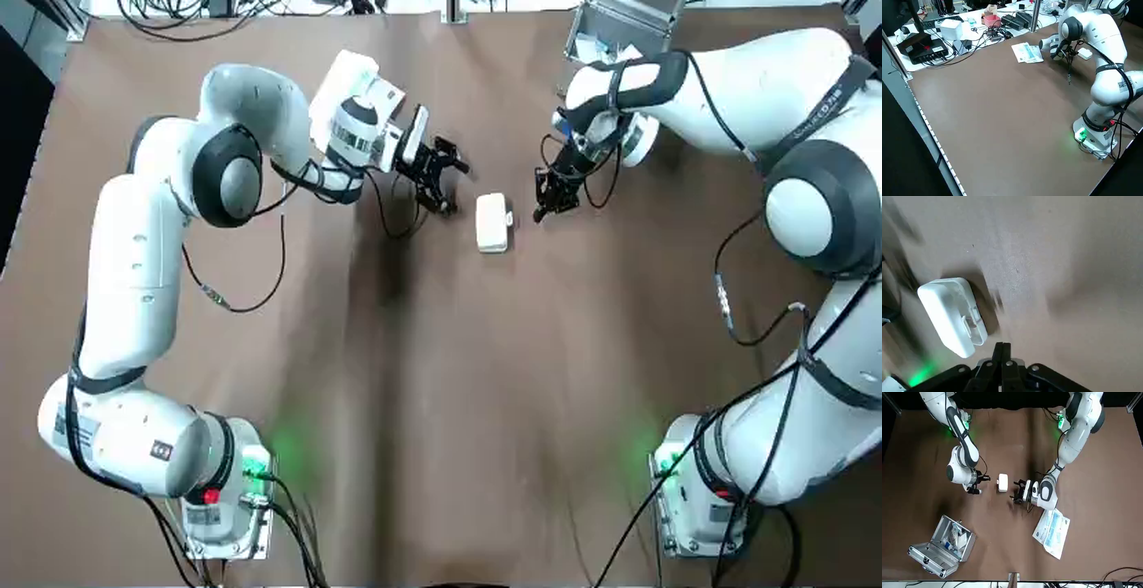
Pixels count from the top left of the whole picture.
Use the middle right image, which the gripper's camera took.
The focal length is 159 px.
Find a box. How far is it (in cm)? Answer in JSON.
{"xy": [949, 314], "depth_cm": 20.3}
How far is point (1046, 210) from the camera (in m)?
0.14
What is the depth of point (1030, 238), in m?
0.15
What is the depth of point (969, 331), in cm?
22.4
